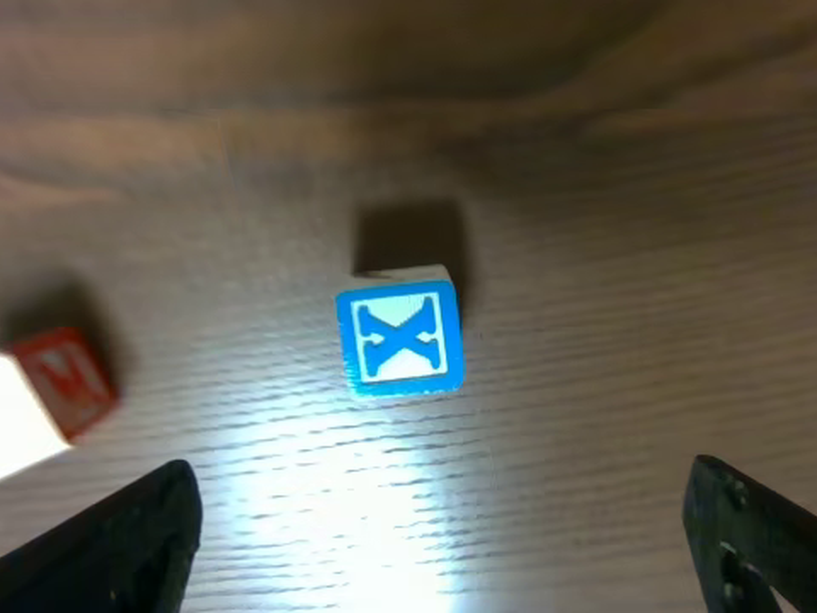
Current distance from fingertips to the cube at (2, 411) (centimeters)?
Estimated at 12.1 cm.

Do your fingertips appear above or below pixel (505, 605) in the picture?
In the picture, the fingertips are above pixel (505, 605).

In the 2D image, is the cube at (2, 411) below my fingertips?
No.

